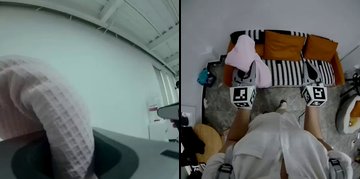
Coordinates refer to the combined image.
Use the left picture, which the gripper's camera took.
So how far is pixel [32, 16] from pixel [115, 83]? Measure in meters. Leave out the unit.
1.64

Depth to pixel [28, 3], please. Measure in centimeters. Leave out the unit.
84

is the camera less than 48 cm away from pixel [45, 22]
No

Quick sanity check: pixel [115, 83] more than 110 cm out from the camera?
Yes

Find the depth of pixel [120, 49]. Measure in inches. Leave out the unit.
72

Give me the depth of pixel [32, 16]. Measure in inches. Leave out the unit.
37

